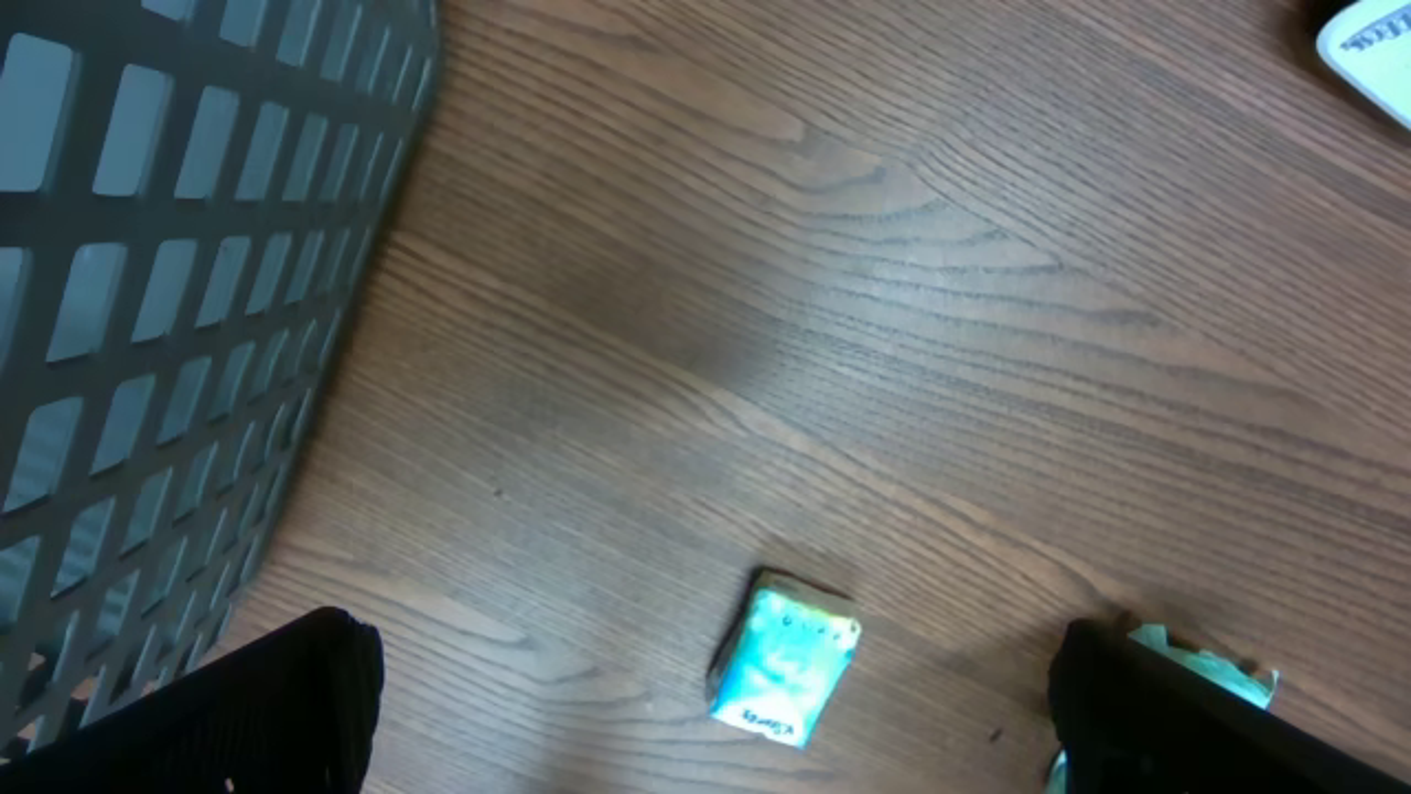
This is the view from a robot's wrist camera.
**How broad is the small teal packet located at x=785, y=658?
(A) 5.5 centimetres
(B) 11.5 centimetres**
A

**Depth to the small teal packet located at x=785, y=658, please.
(A) 20.0 centimetres
(B) 11.9 centimetres
(C) 57.1 centimetres
(D) 33.8 centimetres**
D

